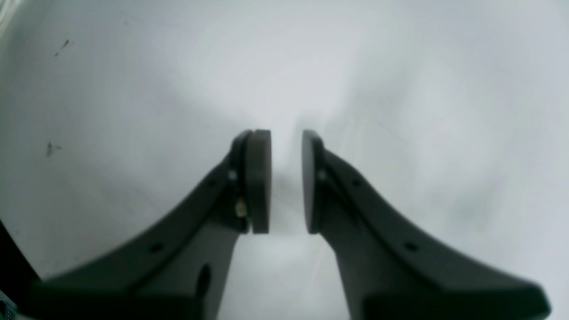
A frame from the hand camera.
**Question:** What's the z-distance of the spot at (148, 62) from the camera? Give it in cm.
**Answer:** Its depth is about 23.2 centimetres.

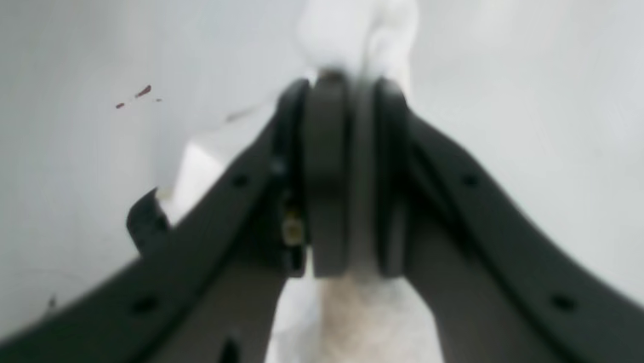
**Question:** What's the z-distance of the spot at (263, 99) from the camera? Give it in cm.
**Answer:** Its depth is about 25.0 centimetres.

